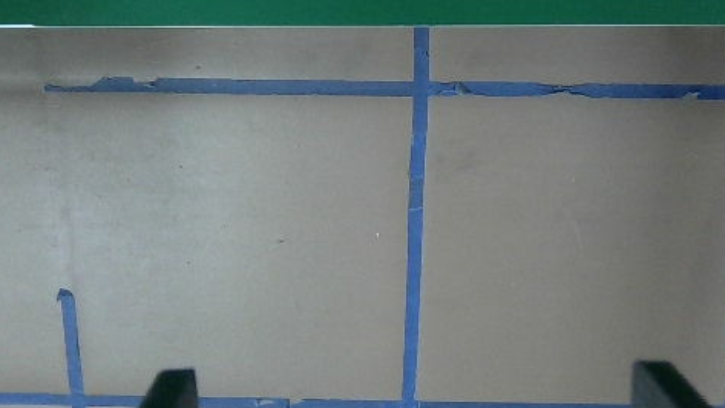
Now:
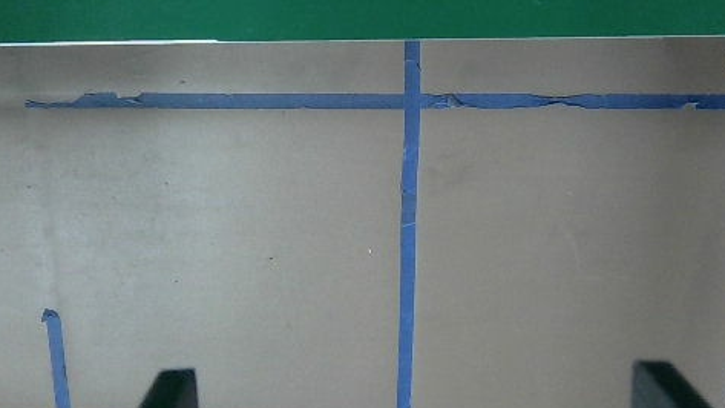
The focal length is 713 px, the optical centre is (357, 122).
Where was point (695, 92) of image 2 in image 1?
[696, 82]
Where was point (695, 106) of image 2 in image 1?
[696, 96]
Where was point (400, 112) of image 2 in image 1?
[409, 100]
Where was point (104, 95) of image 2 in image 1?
[121, 80]
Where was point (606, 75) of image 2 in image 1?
[610, 65]
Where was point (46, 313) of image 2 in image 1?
[61, 293]
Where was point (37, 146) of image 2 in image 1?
[55, 129]
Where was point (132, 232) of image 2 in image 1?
[146, 214]
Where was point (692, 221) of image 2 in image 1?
[692, 209]
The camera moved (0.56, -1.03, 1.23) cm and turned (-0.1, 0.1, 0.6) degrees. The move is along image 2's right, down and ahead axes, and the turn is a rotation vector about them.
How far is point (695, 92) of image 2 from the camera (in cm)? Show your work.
Match in image 1: (696, 82)
Lens distortion: small
Corrected for the turn = (696, 82) rotated by (0.1, -0.1, -0.6) degrees = (694, 77)
Shift in y = 77 - 92 = -15 px
Pixels from centre = 77 - 122 = -45 px
Depth = (focal length * move down - pixels from centre * move ahead) / shift = (713 * (-1.03) - (-45) * 1.23) / (-15) = (-734.39 - (-55.35)) / (-15) = -679.04 / (-15) = 45.3 cm
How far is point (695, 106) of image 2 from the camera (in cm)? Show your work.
Match in image 1: (696, 96)
Lens distortion: small
Corrected for the turn = (696, 96) rotated by (0.1, -0.1, -0.6) degrees = (694, 91)
Shift in y = 91 - 106 = -15 px
Pixels from centre = 91 - 122 = -31 px
Depth = (focal length * move down - pixels from centre * move ahead) / shift = (713 * (-1.03) - (-31) * 1.23) / (-15) = (-734.39 - (-38.13)) / (-15) = -696.26 / (-15) = 46.4 cm
